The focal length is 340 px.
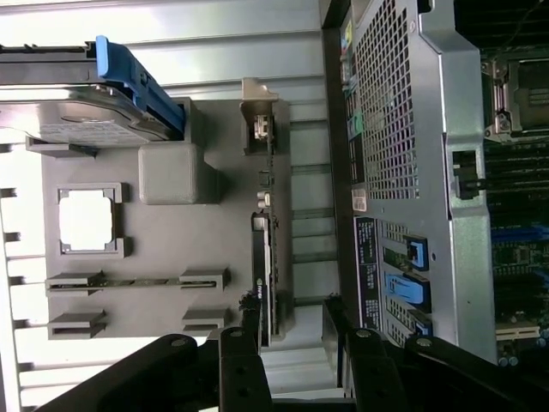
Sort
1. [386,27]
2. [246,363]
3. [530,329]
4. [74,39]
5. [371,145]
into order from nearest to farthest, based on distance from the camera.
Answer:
[246,363], [386,27], [371,145], [530,329], [74,39]

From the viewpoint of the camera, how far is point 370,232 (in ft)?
0.945

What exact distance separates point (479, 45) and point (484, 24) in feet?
0.054

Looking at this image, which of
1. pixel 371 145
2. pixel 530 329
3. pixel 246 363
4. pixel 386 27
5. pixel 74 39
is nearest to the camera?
pixel 246 363

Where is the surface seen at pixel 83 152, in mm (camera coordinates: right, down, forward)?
(-157, -48, 276)

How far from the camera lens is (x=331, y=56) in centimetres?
28.3

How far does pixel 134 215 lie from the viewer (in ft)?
0.972

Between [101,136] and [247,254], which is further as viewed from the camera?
[247,254]

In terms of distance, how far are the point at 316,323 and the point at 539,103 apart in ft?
0.879

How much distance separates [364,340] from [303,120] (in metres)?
0.231

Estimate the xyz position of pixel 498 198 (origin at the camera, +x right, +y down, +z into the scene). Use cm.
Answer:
(19.3, -1.0, 28.6)

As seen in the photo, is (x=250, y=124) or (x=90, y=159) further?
(x=90, y=159)

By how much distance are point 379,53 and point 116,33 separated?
236mm

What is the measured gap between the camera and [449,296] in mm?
141

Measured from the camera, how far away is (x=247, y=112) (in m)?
0.205

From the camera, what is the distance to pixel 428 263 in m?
0.158

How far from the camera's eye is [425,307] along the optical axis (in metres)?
0.160

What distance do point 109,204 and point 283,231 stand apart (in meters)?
0.149

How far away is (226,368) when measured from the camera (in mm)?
85

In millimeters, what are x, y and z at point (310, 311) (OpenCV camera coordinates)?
(34, 92, 308)

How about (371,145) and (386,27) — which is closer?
(386,27)

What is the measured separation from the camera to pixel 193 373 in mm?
97

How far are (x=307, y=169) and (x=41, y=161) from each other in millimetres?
238
